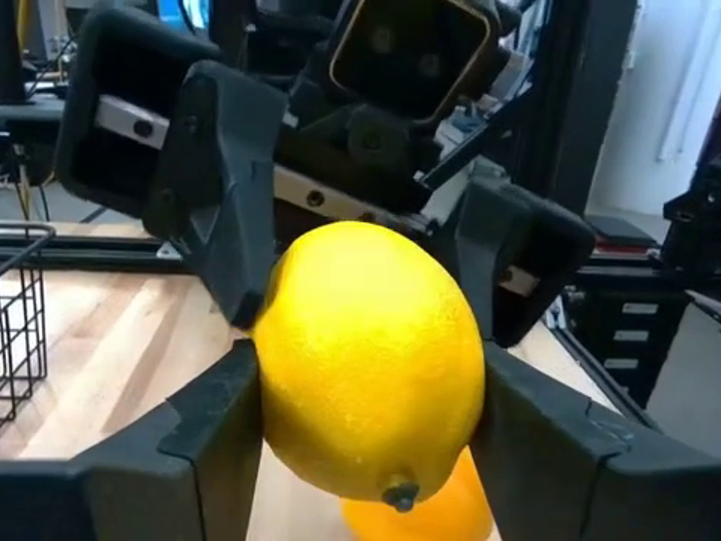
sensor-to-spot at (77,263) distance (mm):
572
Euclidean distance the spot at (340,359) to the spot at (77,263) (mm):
599
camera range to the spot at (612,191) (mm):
3939
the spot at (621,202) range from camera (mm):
3891
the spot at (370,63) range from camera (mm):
173
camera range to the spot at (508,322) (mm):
204
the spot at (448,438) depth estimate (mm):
85
